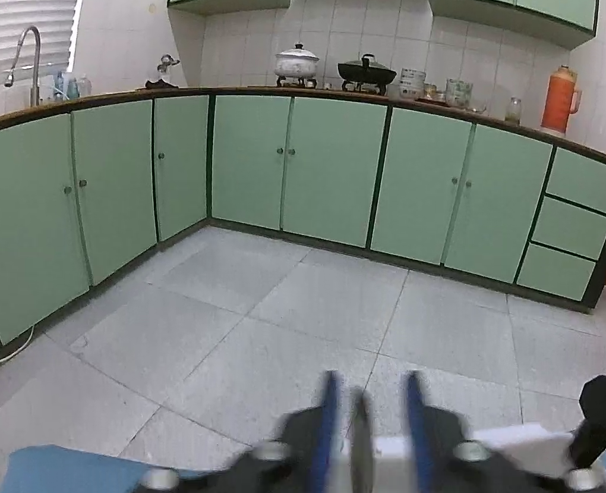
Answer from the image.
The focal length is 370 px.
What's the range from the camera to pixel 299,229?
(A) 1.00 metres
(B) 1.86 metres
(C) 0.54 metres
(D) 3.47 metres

B

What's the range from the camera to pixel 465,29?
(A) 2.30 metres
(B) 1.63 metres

B

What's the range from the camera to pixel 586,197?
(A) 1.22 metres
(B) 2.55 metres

A

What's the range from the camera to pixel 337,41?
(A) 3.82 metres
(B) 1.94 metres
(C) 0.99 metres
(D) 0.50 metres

B

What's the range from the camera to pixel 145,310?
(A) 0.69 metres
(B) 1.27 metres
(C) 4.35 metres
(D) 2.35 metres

B

